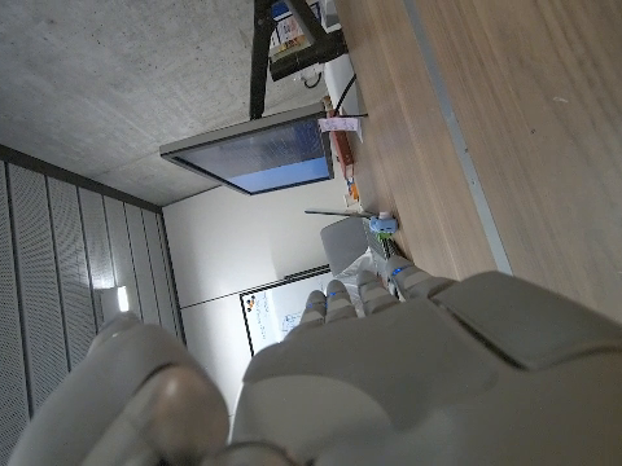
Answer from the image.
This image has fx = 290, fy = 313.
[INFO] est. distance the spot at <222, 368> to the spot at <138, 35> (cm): 215
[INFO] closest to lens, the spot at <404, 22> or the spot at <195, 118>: spot at <404, 22>
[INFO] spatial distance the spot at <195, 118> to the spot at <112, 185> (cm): 90
